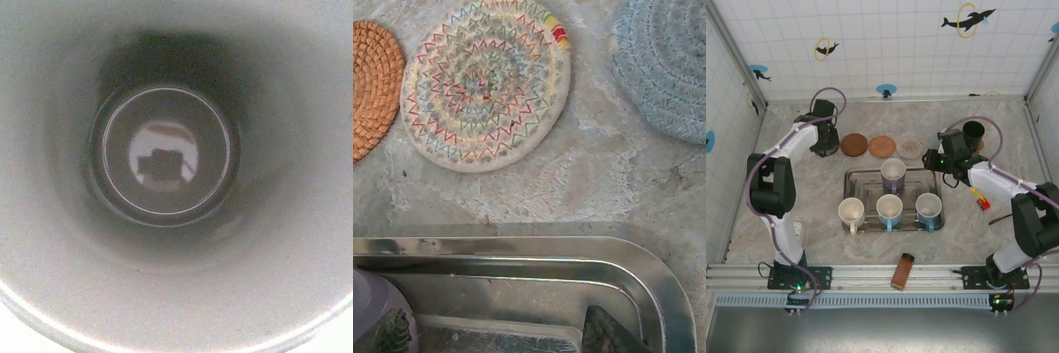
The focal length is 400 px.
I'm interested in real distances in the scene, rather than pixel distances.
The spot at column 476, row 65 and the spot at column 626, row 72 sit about 0.082 m from each other.
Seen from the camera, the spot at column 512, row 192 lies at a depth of 0.204 m.
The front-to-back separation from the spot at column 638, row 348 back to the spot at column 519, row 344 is 0.113 m.
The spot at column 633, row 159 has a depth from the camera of 0.188 m.
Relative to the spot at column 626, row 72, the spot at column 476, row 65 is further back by 0.030 m.
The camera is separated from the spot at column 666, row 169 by 0.182 m.
